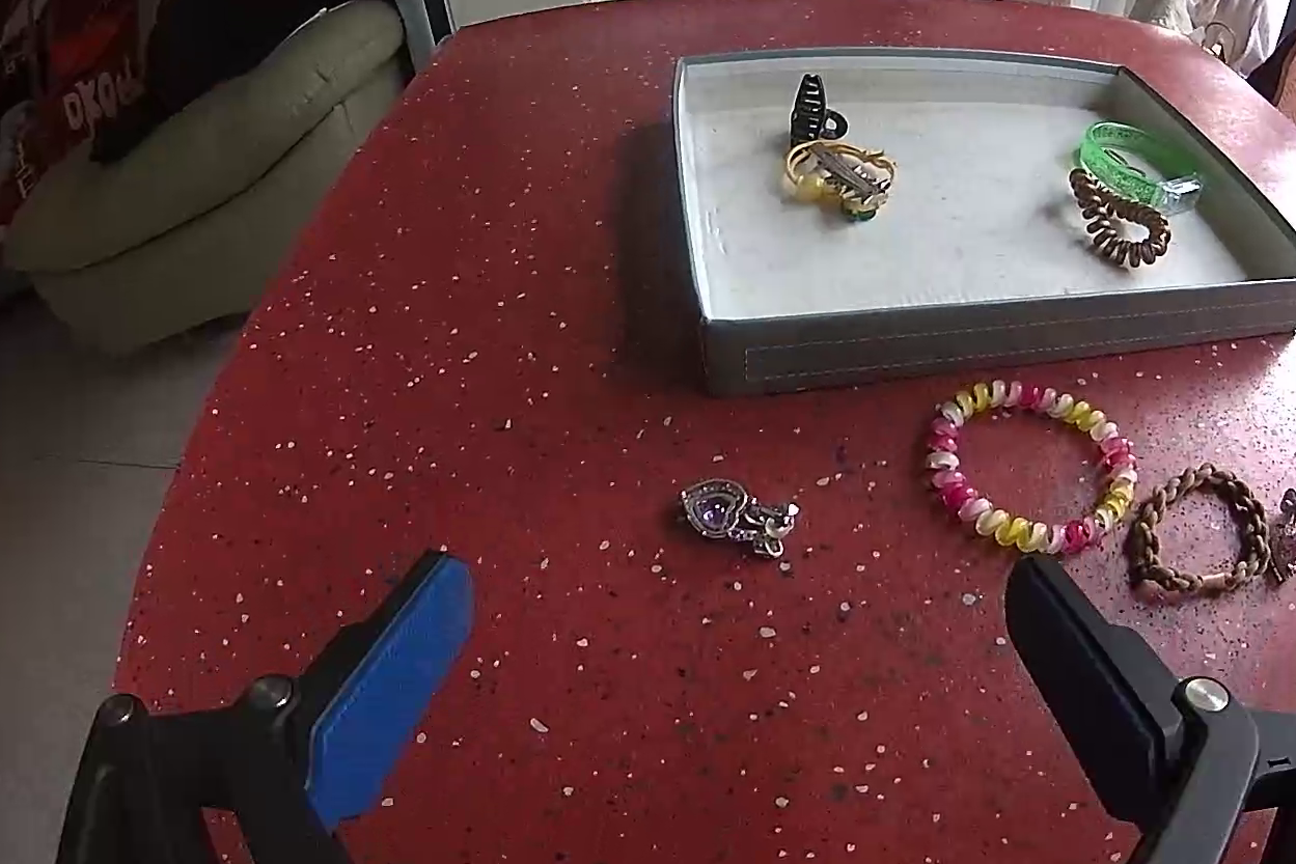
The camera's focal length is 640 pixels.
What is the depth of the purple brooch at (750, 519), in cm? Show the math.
True size ≈ 3.4 cm
Edge pixels: (680, 496), (789, 533)
Size in pixels = √((789 − 680)² + (533 − 496)²) = 115 px
Depth = focal length × true size ÷ size in pixels = 640 × 3.4 ÷ 115 = 18.9 cm
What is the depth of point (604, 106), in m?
0.362
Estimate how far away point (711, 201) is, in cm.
28.3
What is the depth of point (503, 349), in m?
0.235
